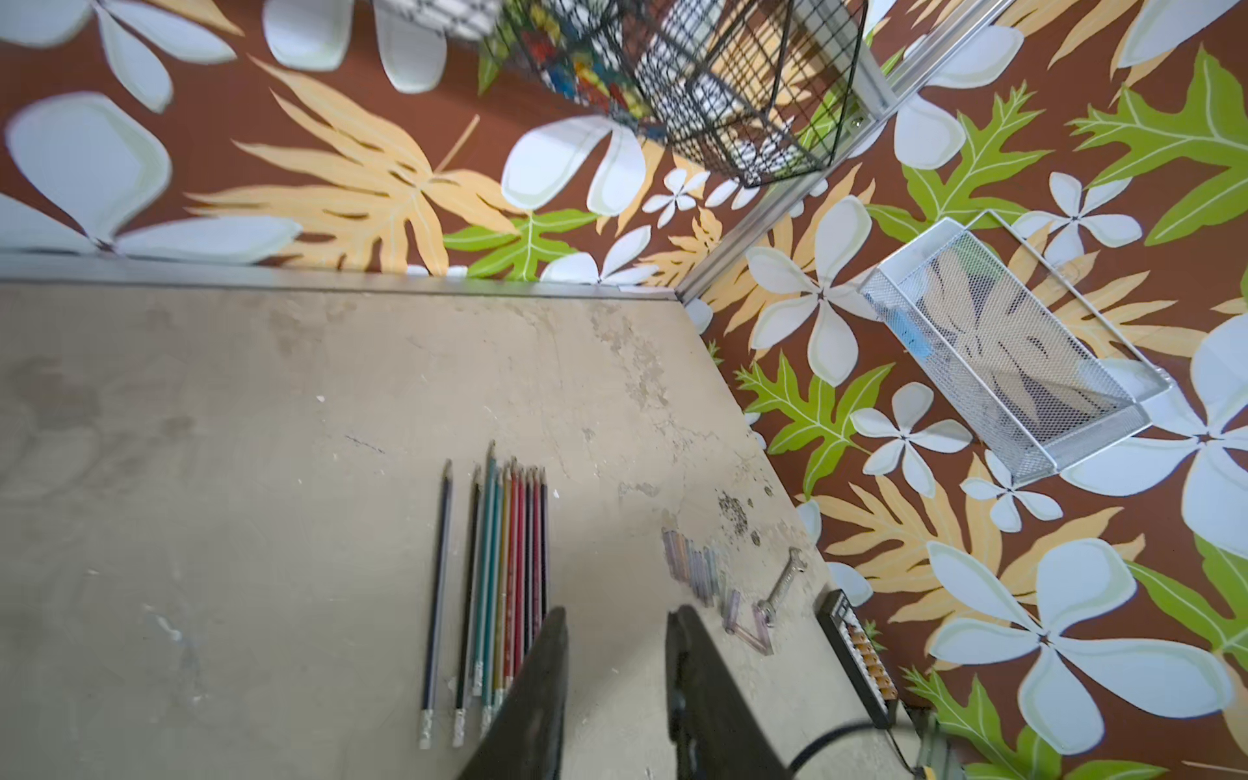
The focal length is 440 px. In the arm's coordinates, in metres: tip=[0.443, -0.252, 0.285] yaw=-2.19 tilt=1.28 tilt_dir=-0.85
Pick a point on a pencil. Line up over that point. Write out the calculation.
Pencil: at (474, 505)
Spot straight below the gripper: (343, 741)
Offset right in the picture: about 0.044 m
Offset up in the picture: about 0.153 m
Picture right, in the arm's axes = (cos(yaw), sin(yaw)) = (cos(-2.19), sin(-2.19)) = (-0.580, -0.814)
Picture up, in the arm's axes = (-sin(yaw), cos(yaw)) = (0.814, -0.580)
Move = offset right * picture right + offset up * picture up = 0.044 * (-0.580, -0.814) + 0.153 * (0.814, -0.580) = (0.099, -0.125) m
Goal = tip + move = (0.443, -0.252) + (0.099, -0.125) = (0.542, -0.377) m
Distance to move = sqrt(0.099^2 + (-0.125)^2) = 0.159 m
Lined up before the move (within 0.02 m)? 0.159 >= 0.02, so no
